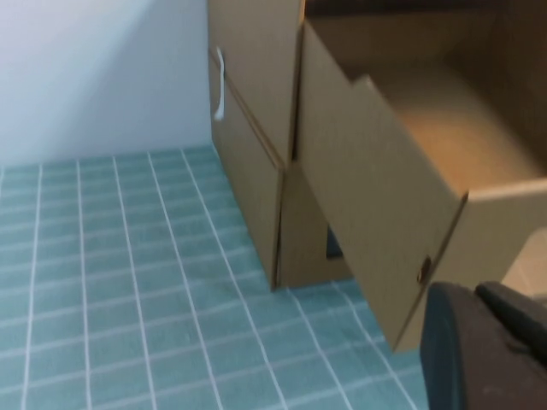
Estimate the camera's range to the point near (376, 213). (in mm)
312 millimeters
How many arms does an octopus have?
Eight arms
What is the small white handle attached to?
A tall brown panel
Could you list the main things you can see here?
I can see a blue-green tiled floor, a pale wall, brown cabinet-like furniture with an open compartment, a small white handle and part of a dark gripper.
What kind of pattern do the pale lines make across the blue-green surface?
The pale lines form a grid, like the joints between tiles.
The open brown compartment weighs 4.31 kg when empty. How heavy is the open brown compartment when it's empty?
The open brown compartment weighs 4.31 kg when empty.
